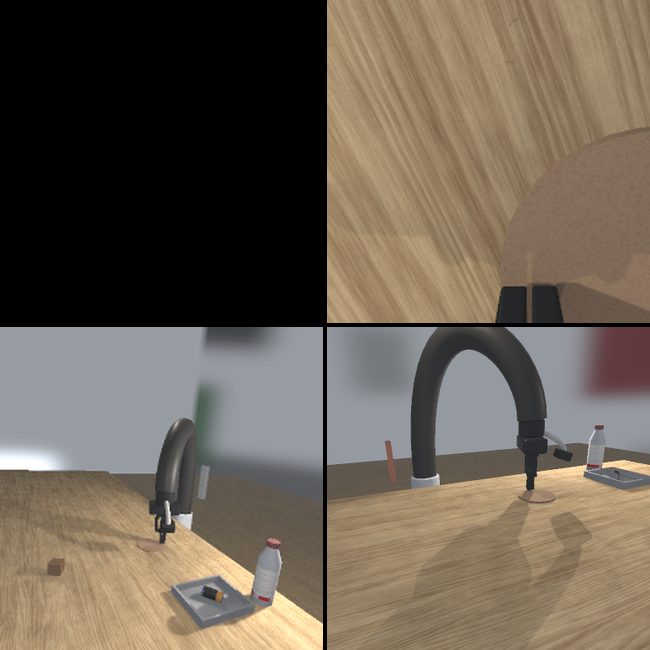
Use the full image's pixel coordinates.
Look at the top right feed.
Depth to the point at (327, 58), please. The image puts the point at (327, 58) at a depth of 9.3 cm.
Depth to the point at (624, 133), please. The image puts the point at (624, 133) at a depth of 8.5 cm.
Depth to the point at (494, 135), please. The image puts the point at (494, 135) at a depth of 9.4 cm.
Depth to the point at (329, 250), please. The image puts the point at (329, 250) at a depth of 11.7 cm.
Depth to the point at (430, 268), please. The image puts the point at (430, 268) at a depth of 11.4 cm.
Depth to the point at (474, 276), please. The image puts the point at (474, 276) at a depth of 11.2 cm.
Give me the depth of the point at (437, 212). In this image, the depth of the point at (437, 212) is roughly 10.6 cm.
